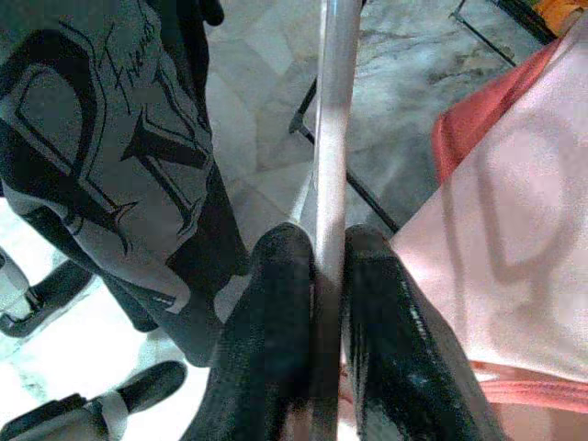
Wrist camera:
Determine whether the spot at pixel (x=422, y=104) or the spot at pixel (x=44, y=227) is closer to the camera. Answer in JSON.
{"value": "spot at pixel (x=44, y=227)"}
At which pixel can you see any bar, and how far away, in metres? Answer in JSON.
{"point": [328, 184], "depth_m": 0.084}
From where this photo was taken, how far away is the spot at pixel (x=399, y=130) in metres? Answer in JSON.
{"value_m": 0.834}
